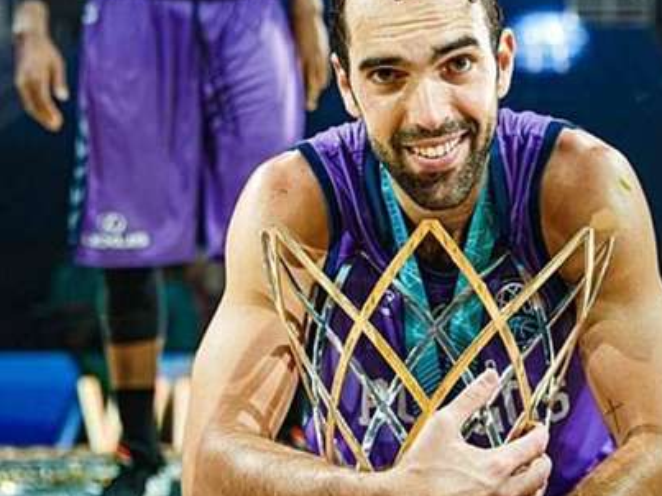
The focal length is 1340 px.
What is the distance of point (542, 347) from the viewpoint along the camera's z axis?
1519 millimetres

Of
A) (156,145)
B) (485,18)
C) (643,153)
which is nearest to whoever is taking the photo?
(485,18)

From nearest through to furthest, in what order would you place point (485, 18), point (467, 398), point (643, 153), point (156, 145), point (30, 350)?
point (467, 398), point (485, 18), point (156, 145), point (643, 153), point (30, 350)

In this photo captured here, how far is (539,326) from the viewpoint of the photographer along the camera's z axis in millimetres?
1429

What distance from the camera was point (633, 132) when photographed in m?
3.70

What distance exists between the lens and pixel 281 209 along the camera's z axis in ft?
4.97

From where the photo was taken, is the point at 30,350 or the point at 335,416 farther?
the point at 30,350

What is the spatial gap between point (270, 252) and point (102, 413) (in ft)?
10.4

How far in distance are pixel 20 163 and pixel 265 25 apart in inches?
105

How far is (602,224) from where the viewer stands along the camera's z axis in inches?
56.3

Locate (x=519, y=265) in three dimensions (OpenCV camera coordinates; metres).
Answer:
(0.21, 0.02, 1.51)

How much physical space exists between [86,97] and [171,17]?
23 centimetres

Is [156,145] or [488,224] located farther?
[156,145]

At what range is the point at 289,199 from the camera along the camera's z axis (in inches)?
59.9

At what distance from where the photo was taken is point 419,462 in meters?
1.20

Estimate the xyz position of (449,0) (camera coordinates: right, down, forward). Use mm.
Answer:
(122, -256, 1386)

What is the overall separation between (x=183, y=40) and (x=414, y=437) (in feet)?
5.15

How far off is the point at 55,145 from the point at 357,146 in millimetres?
3900

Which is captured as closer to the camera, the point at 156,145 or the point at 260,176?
the point at 260,176

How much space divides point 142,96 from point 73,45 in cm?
217

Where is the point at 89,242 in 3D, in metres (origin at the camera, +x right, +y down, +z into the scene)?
(-0.48, -0.01, 2.69)

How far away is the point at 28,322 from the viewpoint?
4.76 metres

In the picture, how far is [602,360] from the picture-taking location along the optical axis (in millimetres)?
1405
